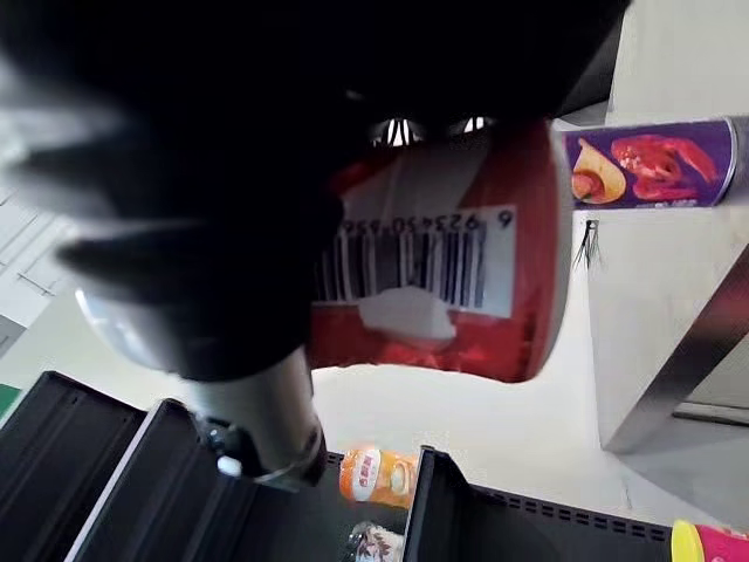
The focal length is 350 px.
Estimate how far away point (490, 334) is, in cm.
7.5
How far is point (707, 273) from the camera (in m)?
0.248
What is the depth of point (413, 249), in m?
0.074
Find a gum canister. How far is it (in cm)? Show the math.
Position in the image: (445, 269)
Endpoints: (434, 368), (453, 136)
Apparent span = sqrt((453 - 434)^2 + (368 - 136)^2) = 233 px
Real span ≈ 5.0 cm
Depth = focal length * real span / apparent span = 350 * 5.0 / 233 = 7.5 cm
